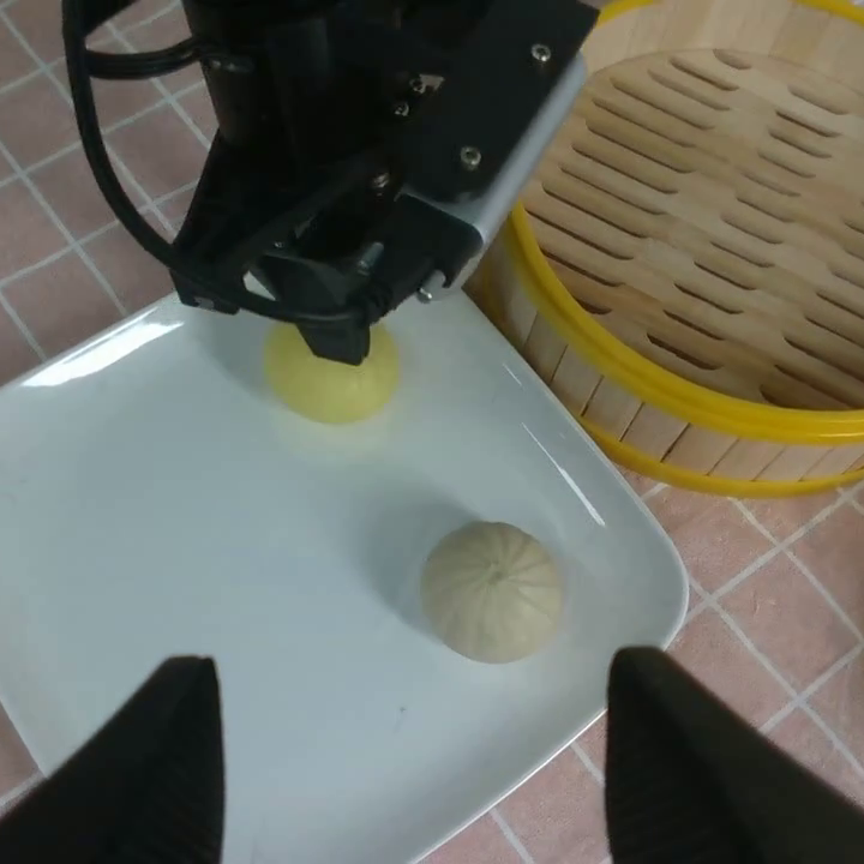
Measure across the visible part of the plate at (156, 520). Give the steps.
Real size ≈ 24.6 cm
Edge pixels: (26, 744), (550, 395)
Apparent size = sqrt((550 - 26)^2 + (744 - 395)^2) = 630 px
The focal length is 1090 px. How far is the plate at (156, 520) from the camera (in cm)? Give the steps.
Distance from the camera = focal length * real size / apparent size = 1090 * 24.6 / 630 = 42.6 cm
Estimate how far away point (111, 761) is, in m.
0.091
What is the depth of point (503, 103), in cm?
31.0
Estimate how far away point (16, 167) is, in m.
0.519
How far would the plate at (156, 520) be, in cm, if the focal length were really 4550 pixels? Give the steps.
Distance from the camera = focal length * real size / apparent size = 4550 * 24.6 / 630 = 177.7 cm
